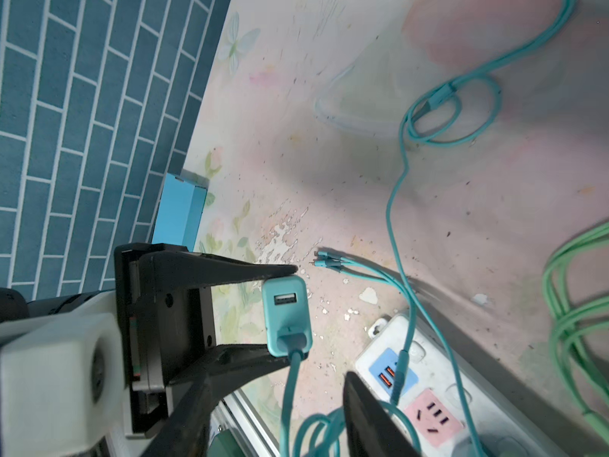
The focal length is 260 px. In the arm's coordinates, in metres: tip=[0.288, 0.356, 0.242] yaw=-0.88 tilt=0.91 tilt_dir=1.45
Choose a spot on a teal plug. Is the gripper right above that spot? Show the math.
Teal plug: pixel (283, 291)
Where the gripper would land: (410, 319)
Error right in the image ≈ -0.022 m
Error up in the image ≈ 0.030 m
Image right, in the arm's axes = (cos(yaw), sin(yaw)) = (cos(-0.88), sin(-0.88)) = (0.637, -0.771)
Image up, in the arm's axes = (-sin(yaw), cos(yaw)) = (0.771, 0.637)
Move = error right * image right + error up * image up = -0.022 * (0.637, -0.771) + 0.030 * (0.771, 0.637) = (0.009, 0.036) m
Goal = tip + move = (0.288, 0.356) + (0.009, 0.036) = (0.297, 0.392) m
Distance to move = sqrt(0.009^2 + 0.036^2) = 0.037 m
Lined up (within 0.02 m)? 0.037 >= 0.02, so no
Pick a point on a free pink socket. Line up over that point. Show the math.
Free pink socket: pixel (432, 419)
Where the gripper would land: (410, 319)
Error right in the image ≈ 0.012 m
Error up in the image ≈ -0.079 m
Image right, in the arm's axes = (cos(yaw), sin(yaw)) = (cos(-0.88), sin(-0.88)) = (0.637, -0.771)
Image up, in the arm's axes = (-sin(yaw), cos(yaw)) = (0.771, 0.637)
Move = error right * image right + error up * image up = 0.012 * (0.637, -0.771) + (-0.079) * (0.771, 0.637) = (-0.053, -0.060) m
Goal = tip + move = (0.288, 0.356) + (-0.053, -0.060) = (0.235, 0.296) m
Distance to move = sqrt((-0.053)^2 + (-0.060)^2) = 0.080 m
Lined up before the move (within 0.02 m)? 0.080 >= 0.02, so no
